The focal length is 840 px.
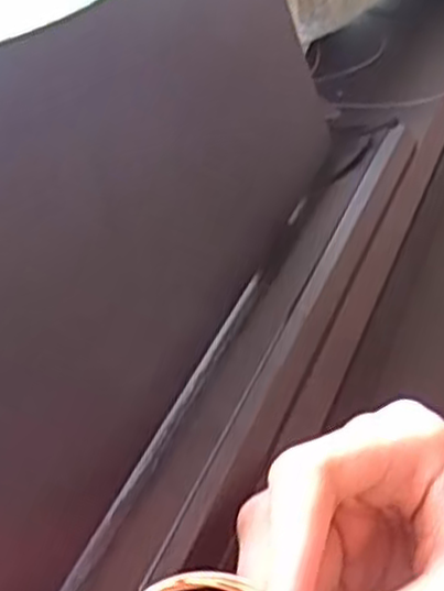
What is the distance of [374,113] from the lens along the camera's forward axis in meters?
0.44

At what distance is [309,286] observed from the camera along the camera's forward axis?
328mm

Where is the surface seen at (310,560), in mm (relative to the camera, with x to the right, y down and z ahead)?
(22, 65, 198)

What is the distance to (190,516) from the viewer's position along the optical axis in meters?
0.25

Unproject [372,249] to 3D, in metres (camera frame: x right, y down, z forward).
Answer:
(0.069, -0.020, 0.373)

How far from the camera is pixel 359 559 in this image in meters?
0.25

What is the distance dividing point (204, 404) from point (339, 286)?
0.266ft

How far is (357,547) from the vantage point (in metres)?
0.25

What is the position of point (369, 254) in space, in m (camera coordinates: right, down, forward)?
(0.067, -0.018, 0.370)

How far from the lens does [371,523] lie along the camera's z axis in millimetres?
245

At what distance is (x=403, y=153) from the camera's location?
413 mm

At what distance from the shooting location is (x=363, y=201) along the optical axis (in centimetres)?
37.8

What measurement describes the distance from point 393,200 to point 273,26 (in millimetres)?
94

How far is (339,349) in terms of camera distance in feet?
1.06

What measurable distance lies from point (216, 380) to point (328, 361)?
0.04 m
